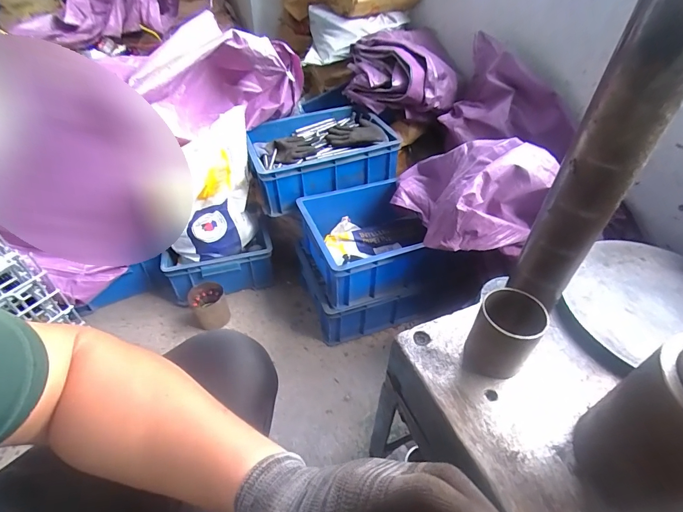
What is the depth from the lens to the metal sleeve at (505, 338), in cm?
43.8
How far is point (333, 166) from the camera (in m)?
1.030
